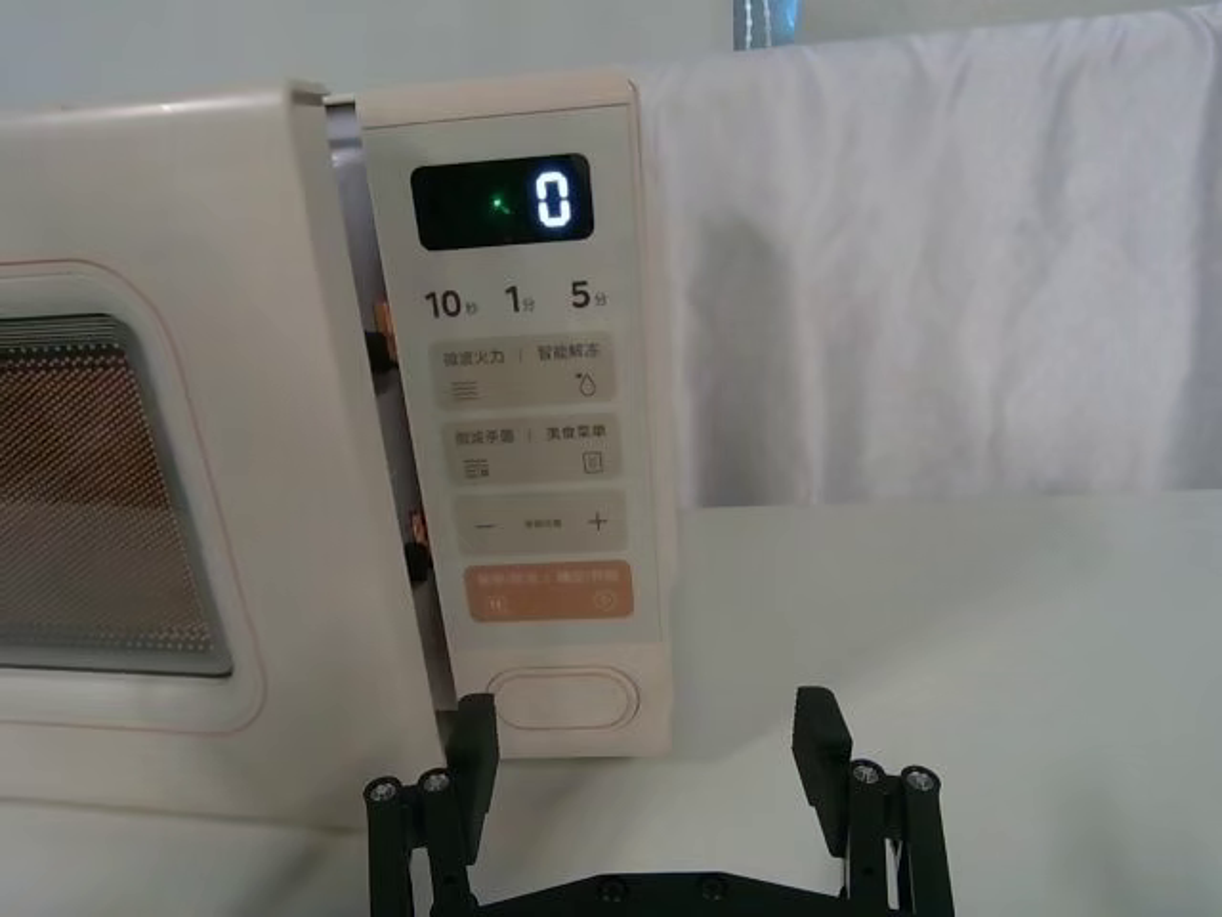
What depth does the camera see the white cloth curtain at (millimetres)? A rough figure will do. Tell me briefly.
It's 544 mm away.
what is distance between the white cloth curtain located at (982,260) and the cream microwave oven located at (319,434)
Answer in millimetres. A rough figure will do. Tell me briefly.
My estimate is 518 mm.
